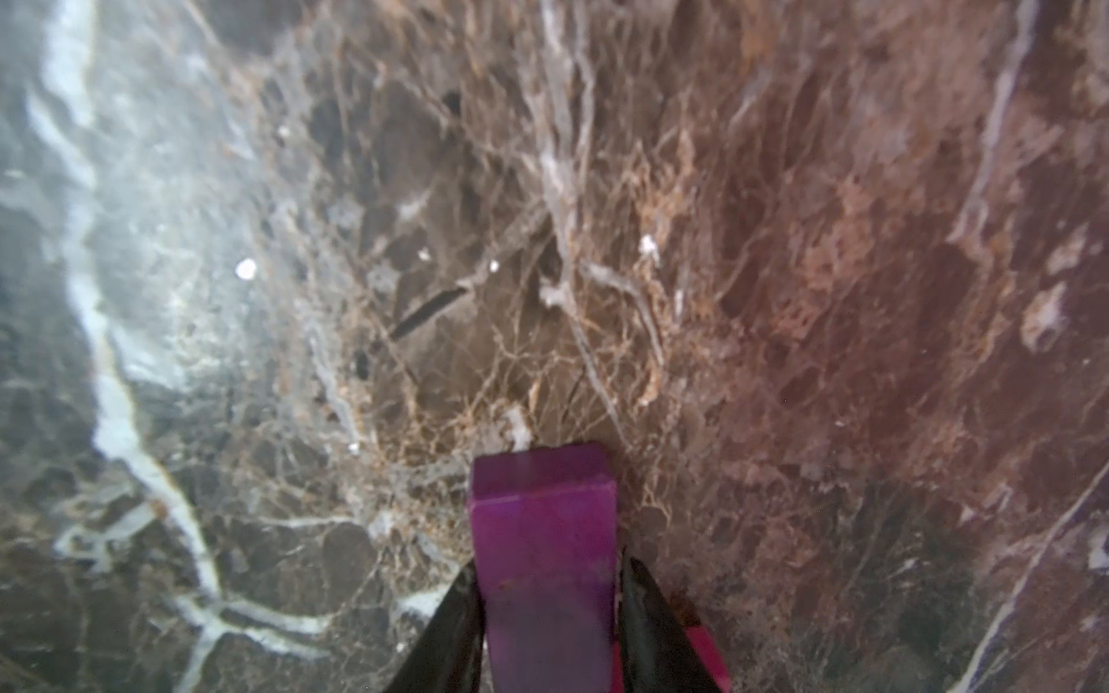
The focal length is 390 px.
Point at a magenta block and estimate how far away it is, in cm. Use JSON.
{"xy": [540, 494], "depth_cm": 7.4}
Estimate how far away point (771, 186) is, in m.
0.075
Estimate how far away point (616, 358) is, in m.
0.083
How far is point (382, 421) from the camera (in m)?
0.080
